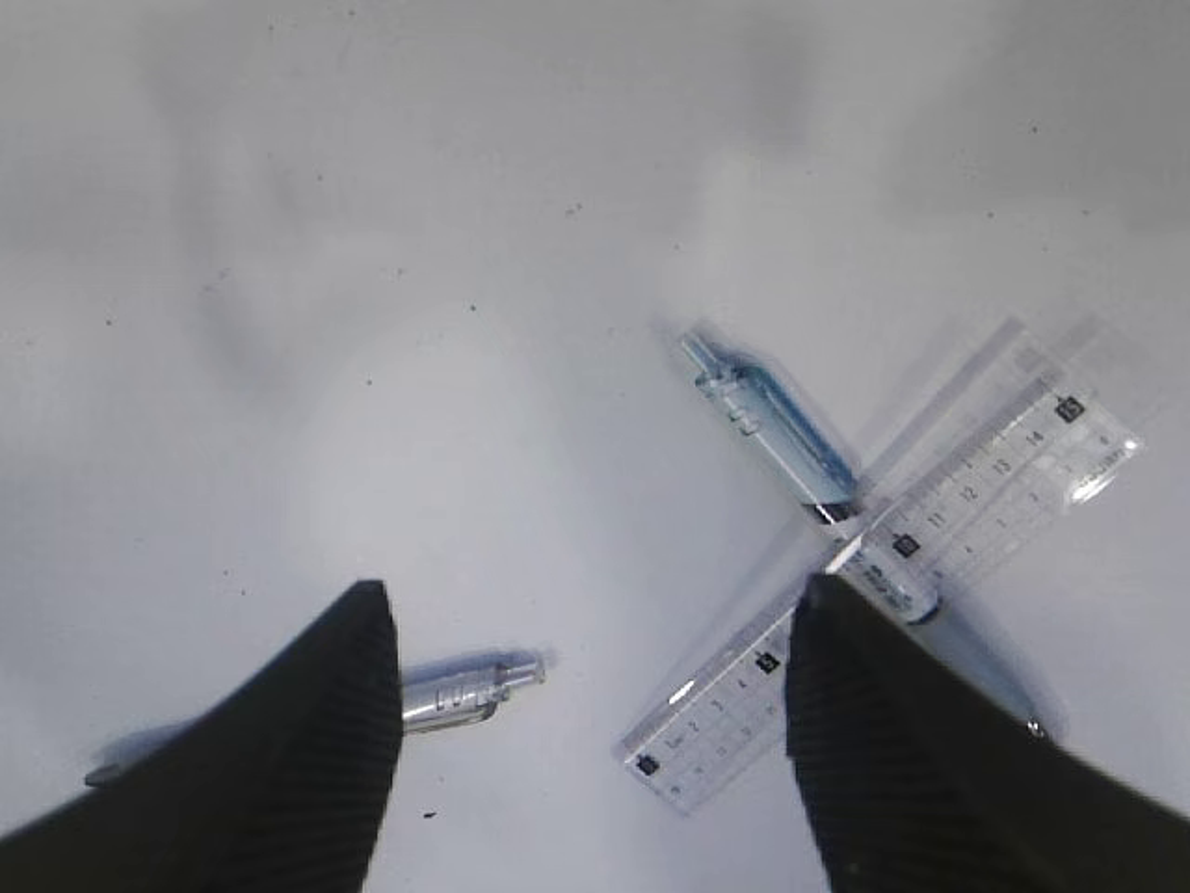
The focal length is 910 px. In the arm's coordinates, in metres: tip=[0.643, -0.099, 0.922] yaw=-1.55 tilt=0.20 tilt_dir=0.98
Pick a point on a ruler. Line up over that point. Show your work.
Ruler: at (1047, 447)
Going straight down, the gripper lands at: (659, 363)
Gap right in the image ≈ 0.098 m
Gap up in the image ≈ -0.018 m
Image right, in the arm's axes = (cos(yaw), sin(yaw)) = (cos(-1.55), sin(-1.55)) = (0.021, -1.000)
Image up, in the arm's axes = (-sin(yaw), cos(yaw)) = (1.000, 0.021)
Move = gap right * image right + gap up * image up = 0.098 * (0.021, -1.000) + (-0.018) * (1.000, 0.021) = (-0.016, -0.098) m
Goal = tip + move = (0.643, -0.099) + (-0.016, -0.098) = (0.627, -0.197) m
Distance to move = sqrt((-0.016)^2 + (-0.098)^2) = 0.099 m
Lined up to begin with (within 0.02 m)? 0.099 >= 0.02, so no
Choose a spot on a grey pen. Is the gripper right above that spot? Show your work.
Grey pen: at (746, 391)
Going straight down, the gripper lands at: (659, 363)
Gap right in the image ≈ 0.023 m
Gap up in the image ≈ -0.004 m
Image right, in the arm's axes = (cos(yaw), sin(yaw)) = (cos(-1.55), sin(-1.55)) = (0.021, -1.000)
Image up, in the arm's axes = (-sin(yaw), cos(yaw)) = (1.000, 0.021)
Move = gap right * image right + gap up * image up = 0.023 * (0.021, -1.000) + (-0.004) * (1.000, 0.021) = (-0.004, -0.023) m
Goal = tip + move = (0.643, -0.099) + (-0.004, -0.023) = (0.639, -0.122) m
Distance to move = sqrt((-0.004)^2 + (-0.023)^2) = 0.023 m
Lined up (within 0.02 m)? 0.023 >= 0.02, so no
